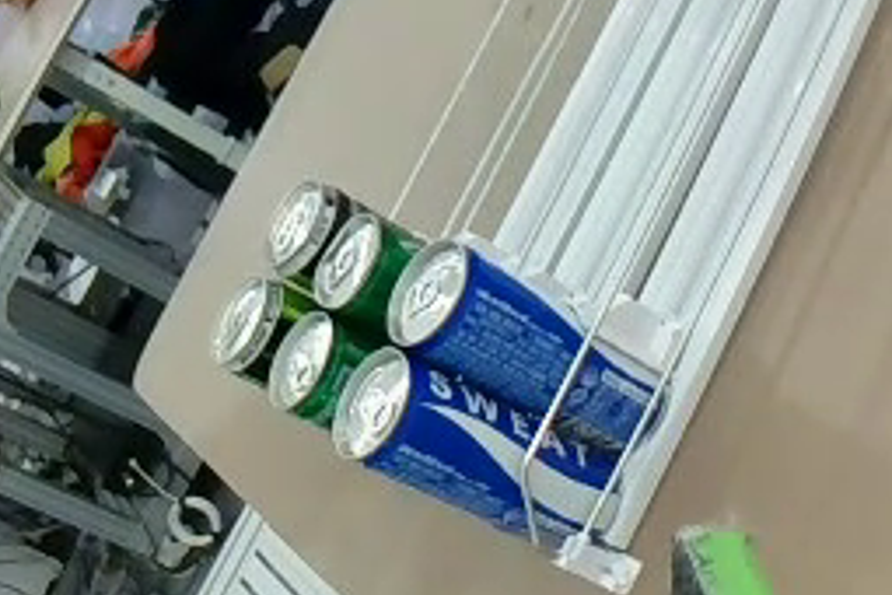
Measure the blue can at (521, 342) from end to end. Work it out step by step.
True size ≈ 13.7 cm
Edges: (400, 278), (653, 413)
Size in pixels = sqrt((653 - 400)^2 + (413 - 278)^2) = 287 px
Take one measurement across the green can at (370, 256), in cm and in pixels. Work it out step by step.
True size ≈ 5.1 cm
Edges: (343, 319), (386, 223)
Size in pixels = sqrt((386 - 343)^2 + (319 - 223)^2) = 105 px
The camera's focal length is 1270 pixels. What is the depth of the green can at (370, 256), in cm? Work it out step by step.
Distance from the camera = focal length * true size / size in pixels = 1270 * 5.1 / 105 = 61.7 cm
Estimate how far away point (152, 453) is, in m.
2.896
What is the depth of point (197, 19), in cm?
288.2
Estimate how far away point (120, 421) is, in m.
2.906
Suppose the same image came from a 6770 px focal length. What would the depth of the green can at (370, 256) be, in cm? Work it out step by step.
Distance from the camera = focal length * true size / size in pixels = 6770 * 5.1 / 105 = 328.8 cm
